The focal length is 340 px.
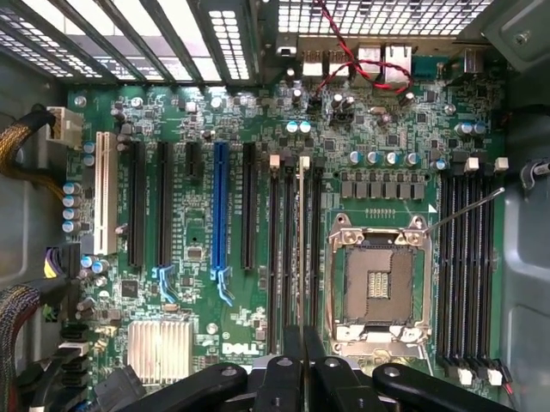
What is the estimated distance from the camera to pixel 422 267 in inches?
9.72

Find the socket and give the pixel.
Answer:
(378, 287)

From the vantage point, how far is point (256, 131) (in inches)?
9.75

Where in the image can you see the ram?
(302, 240)

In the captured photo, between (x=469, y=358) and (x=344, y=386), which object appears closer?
(x=344, y=386)

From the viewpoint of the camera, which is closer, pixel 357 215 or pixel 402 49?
pixel 402 49

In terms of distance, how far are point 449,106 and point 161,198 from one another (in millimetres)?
219

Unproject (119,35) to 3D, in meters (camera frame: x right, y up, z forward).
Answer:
(-0.083, 0.094, 0.180)

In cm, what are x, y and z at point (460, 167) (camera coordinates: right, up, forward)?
(12.5, 2.8, 22.5)

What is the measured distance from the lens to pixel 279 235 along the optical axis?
24.6 centimetres

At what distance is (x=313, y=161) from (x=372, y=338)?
13.4 centimetres

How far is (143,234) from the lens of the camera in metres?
0.247

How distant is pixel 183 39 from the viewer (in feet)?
0.600

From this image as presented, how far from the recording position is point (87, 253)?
0.245 metres

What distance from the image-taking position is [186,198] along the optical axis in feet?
0.814

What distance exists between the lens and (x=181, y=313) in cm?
24.8

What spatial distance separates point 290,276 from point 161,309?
3.84 inches

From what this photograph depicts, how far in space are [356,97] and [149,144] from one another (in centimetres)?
15.5

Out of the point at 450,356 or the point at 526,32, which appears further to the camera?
the point at 450,356
